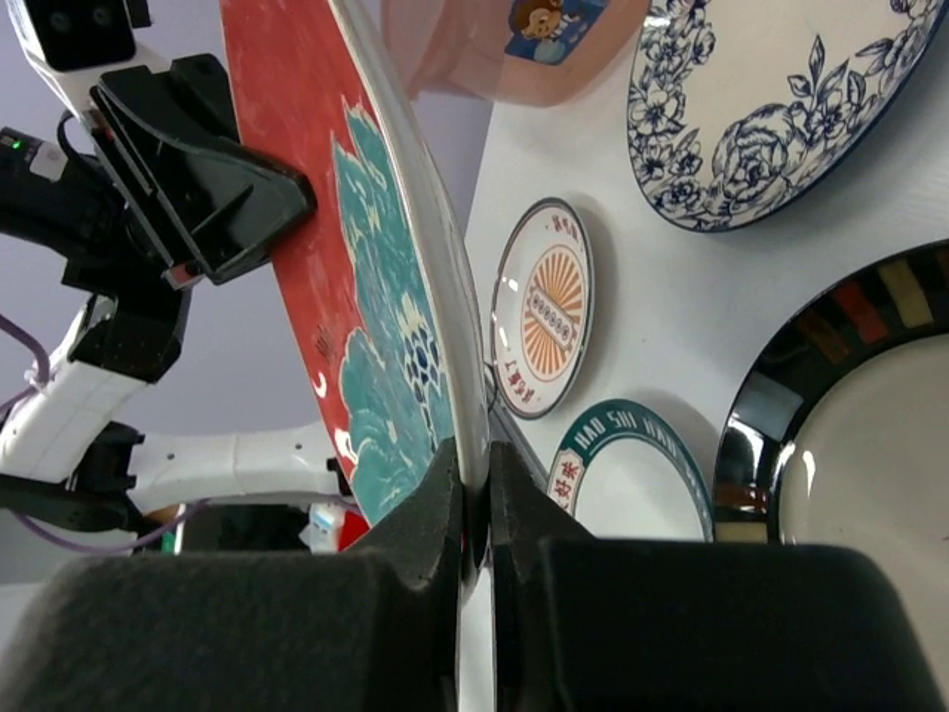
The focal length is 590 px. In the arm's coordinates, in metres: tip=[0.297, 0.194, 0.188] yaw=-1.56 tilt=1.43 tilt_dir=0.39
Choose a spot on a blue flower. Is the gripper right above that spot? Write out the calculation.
Blue flower: at (393, 384)
Spot straight below the gripper: right of the picture
Offset right in the picture ≈ -0.045 m
Offset up in the picture ≈ 0.028 m
Picture right, in the arm's axes = (cos(yaw), sin(yaw)) = (cos(-1.56), sin(-1.56)) = (0.011, -1.000)
Picture up, in the arm's axes = (-sin(yaw), cos(yaw)) = (1.000, 0.011)
Move = offset right × picture right + offset up × picture up = -0.045 × (0.011, -1.000) + 0.028 × (1.000, 0.011) = (0.028, 0.045) m
New position = tip + move = (0.297, 0.194) + (0.028, 0.045) = (0.325, 0.239) m
Distance to move = √(0.028² + 0.045²) = 0.053 m
Lined up (within 0.02 m)? 0.053 ≥ 0.02, so no
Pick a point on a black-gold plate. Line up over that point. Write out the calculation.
Black-gold plate: at (891, 304)
Spot straight below the gripper: right of the picture
Offset right in the picture ≈ 0.004 m
Offset up in the picture ≈ 0.066 m
Picture right, in the arm's axes = (cos(yaw), sin(yaw)) = (cos(-1.56), sin(-1.56)) = (0.011, -1.000)
Picture up, in the arm's axes = (-sin(yaw), cos(yaw)) = (1.000, 0.011)
Move = offset right × picture right + offset up × picture up = 0.004 × (0.011, -1.000) + 0.066 × (1.000, 0.011) = (0.066, -0.003) m
New position = tip + move = (0.297, 0.194) + (0.066, -0.003) = (0.363, 0.191) m
Distance to move = √(0.066² + (-0.003)²) = 0.066 m
Lined up before moving (within 0.02 m)? 0.066 ≥ 0.02, so no
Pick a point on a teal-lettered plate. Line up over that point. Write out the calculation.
Teal-lettered plate: at (625, 473)
Spot straight below the gripper: right of the picture
Offset right in the picture ≈ -0.210 m
Offset up in the picture ≈ 0.028 m
Picture right, in the arm's axes = (cos(yaw), sin(yaw)) = (cos(-1.56), sin(-1.56)) = (0.011, -1.000)
Picture up, in the arm's axes = (-sin(yaw), cos(yaw)) = (1.000, 0.011)
Move = offset right × picture right + offset up × picture up = -0.210 × (0.011, -1.000) + 0.028 × (1.000, 0.011) = (0.026, 0.210) m
New position = tip + move = (0.297, 0.194) + (0.026, 0.210) = (0.323, 0.404) m
Distance to move = √(0.026² + 0.210²) = 0.212 m
Lined up before moving (within 0.02 m)? 0.212 ≥ 0.02, so no
